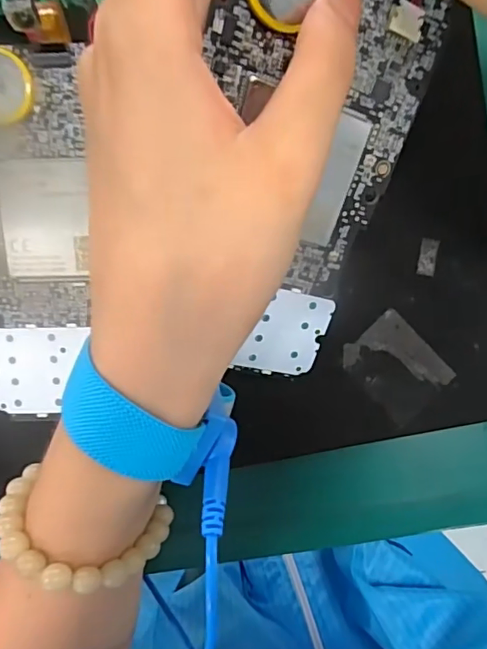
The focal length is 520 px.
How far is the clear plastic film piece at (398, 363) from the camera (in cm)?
21.3
